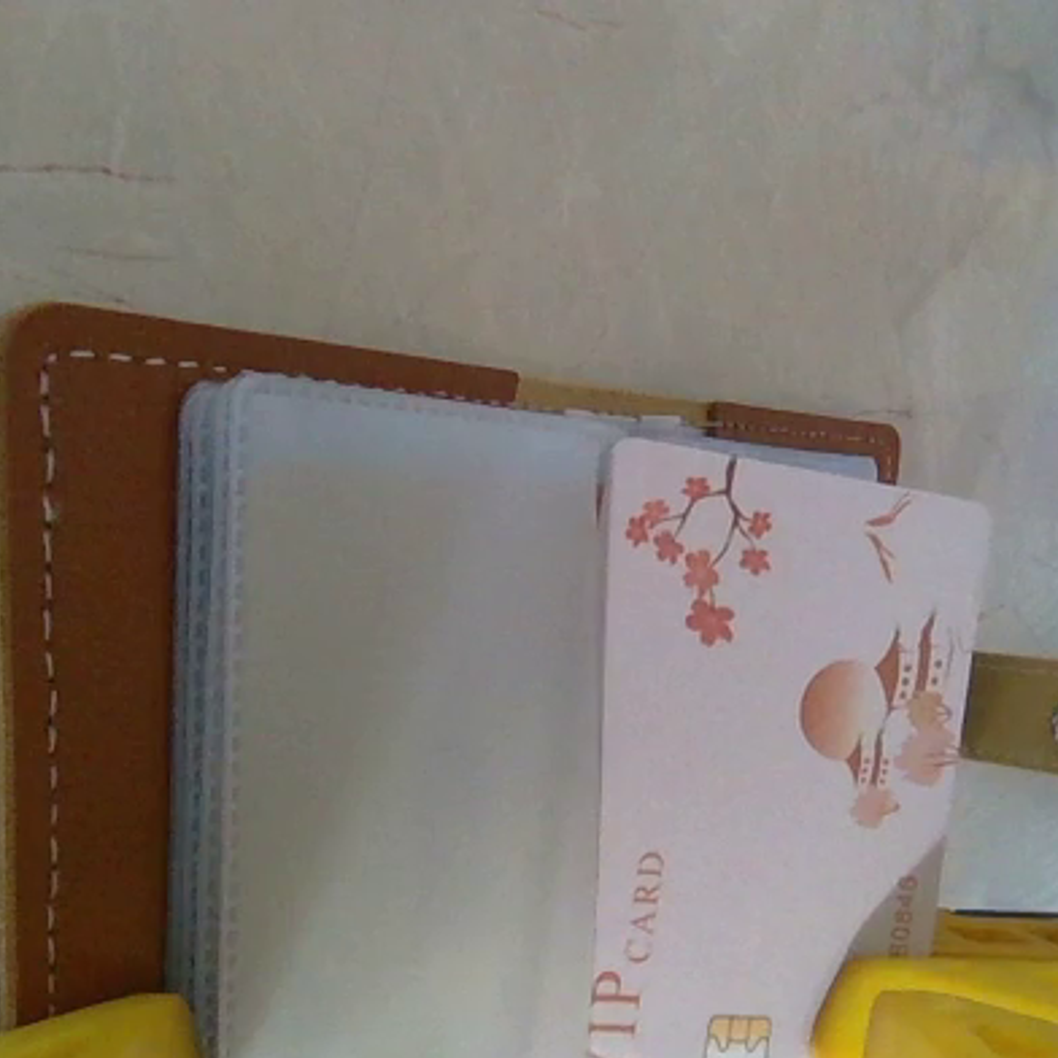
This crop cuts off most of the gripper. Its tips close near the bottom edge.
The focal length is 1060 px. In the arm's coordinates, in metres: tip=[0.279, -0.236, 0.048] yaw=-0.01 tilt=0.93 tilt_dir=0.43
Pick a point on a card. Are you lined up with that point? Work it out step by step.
Card: pixel (789, 605)
Spot straight below the gripper: (378, 995)
Offset right in the image ≈ 0.054 m
Offset up in the image ≈ 0.037 m
Image right, in the arm's axes = (cos(yaw), sin(yaw)) = (cos(-0.01), sin(-0.01)) = (1.000, -0.010)
Image up, in the arm's axes = (-sin(yaw), cos(yaw)) = (0.010, 1.000)
Move = offset right · image right + offset up · image up = 0.054 · (1.000, -0.010) + 0.037 · (0.010, 1.000) = (0.054, 0.036) m
New position = tip + move = (0.279, -0.236) + (0.054, 0.036) = (0.333, -0.200) m
Length of the move = √(0.054² + 0.036²) = 0.065 m
Lined up (within 0.02 m)? 0.065 ≥ 0.02, so no
